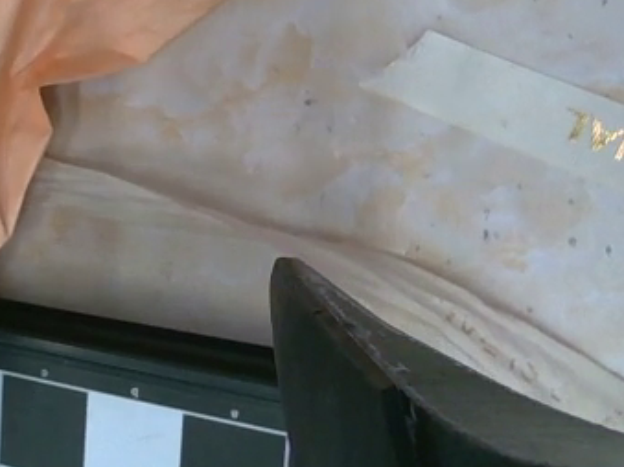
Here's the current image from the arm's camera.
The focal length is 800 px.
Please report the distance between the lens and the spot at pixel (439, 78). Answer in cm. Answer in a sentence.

The spot at pixel (439, 78) is at a depth of 27.4 cm.

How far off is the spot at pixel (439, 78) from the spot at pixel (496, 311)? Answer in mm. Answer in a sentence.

The vector from the spot at pixel (496, 311) to the spot at pixel (439, 78) has a length of 79 mm.

